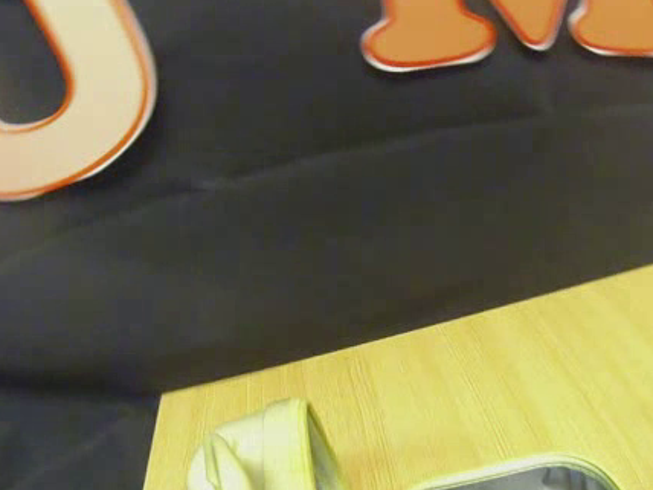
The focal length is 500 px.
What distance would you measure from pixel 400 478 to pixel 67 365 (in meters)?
0.47

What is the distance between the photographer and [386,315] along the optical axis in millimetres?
629

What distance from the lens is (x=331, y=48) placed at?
41.6 cm

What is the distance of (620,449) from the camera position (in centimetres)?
44.6

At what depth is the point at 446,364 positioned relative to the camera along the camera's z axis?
2.114ft

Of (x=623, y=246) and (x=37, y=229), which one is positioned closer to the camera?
(x=37, y=229)

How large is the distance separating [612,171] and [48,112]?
0.66m

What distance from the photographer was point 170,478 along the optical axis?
532 mm

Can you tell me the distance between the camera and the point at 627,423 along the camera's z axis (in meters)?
0.48

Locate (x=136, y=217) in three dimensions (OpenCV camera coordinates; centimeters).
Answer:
(-19.5, -3.8, 48.2)

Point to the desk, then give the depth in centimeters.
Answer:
[586,365], 58.1 centimeters

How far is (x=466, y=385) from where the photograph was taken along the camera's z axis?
1.968ft

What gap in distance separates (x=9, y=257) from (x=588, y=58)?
715mm

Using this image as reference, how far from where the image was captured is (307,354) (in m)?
0.66

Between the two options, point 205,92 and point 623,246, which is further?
point 623,246

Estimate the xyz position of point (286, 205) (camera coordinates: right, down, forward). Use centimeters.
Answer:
(-4.1, -4.8, 50.7)

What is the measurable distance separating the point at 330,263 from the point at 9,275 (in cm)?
38.0
